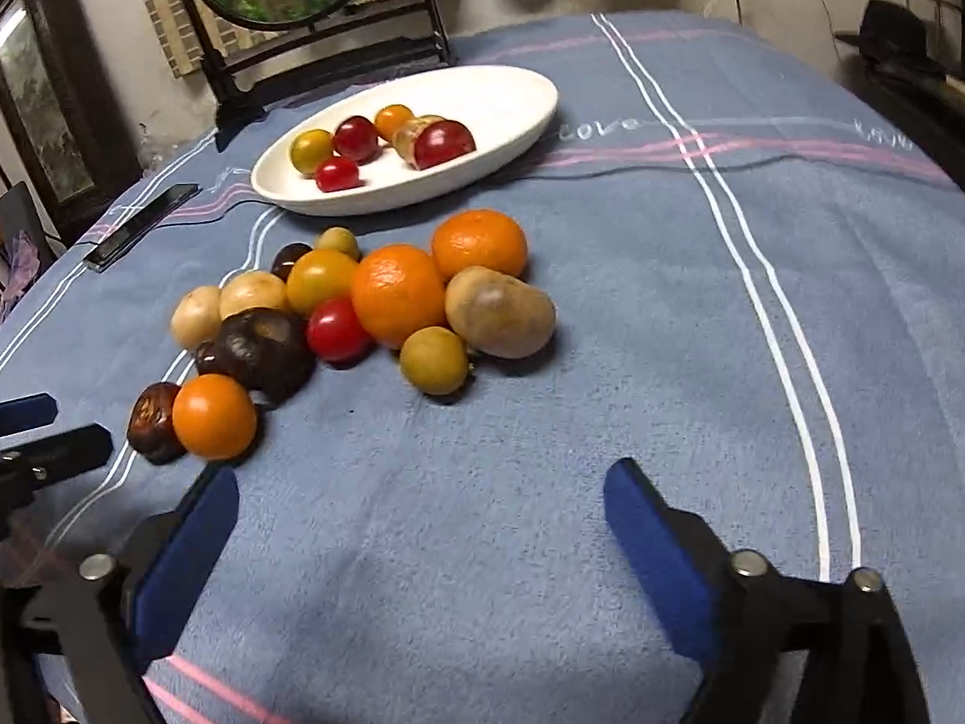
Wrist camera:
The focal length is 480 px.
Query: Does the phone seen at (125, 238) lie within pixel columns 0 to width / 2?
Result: yes
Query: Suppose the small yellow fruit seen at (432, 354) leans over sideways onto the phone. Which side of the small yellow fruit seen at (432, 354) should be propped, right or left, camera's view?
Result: left
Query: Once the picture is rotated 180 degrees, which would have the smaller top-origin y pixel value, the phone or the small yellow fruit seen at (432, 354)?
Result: the small yellow fruit
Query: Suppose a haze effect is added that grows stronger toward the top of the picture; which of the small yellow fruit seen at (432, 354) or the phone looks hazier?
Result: the phone
